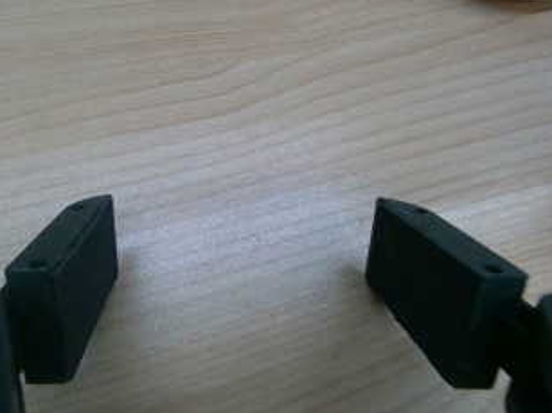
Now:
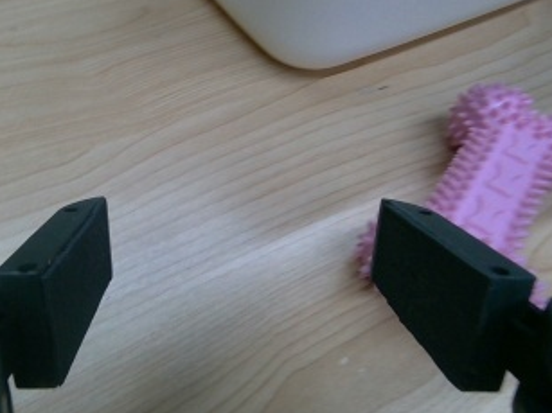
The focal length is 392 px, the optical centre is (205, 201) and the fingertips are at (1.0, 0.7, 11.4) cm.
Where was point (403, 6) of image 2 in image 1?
out of view
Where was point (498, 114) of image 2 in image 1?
out of view
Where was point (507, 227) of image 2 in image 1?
out of view
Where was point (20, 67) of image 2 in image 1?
out of view
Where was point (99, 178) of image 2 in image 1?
[247, 98]
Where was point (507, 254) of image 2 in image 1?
out of view
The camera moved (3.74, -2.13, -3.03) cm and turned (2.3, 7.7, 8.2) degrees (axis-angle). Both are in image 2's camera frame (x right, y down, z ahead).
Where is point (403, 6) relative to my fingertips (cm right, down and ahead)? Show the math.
Match in image 1: out of view, so can't triangulate
Depth by eye ≈ 18.6 cm
Right of the camera ≈ 9.5 cm
Down from the camera ≈ -9.4 cm
From the fingertips = (right, down, depth) - fingertips = (9.5, -9.4, 18.6) - (1.0, 0.7, 11.4) = (8.5, -10.1, 7.2) cm
Would the fingertips close on that exact spot? no
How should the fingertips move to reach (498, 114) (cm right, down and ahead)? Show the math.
Match in image 1: out of view, so can't triangulate
Depth by eye ≈ 16.1 cm
Right of the camera ≈ 12.2 cm
Down from the camera ≈ -3.7 cm
From the fingertips = (right, down, depth) - fingertips = (12.2, -3.7, 16.1) - (1.0, 0.7, 11.4) = (11.2, -4.4, 4.7) cm
Would the fingertips close on that exact spot? no
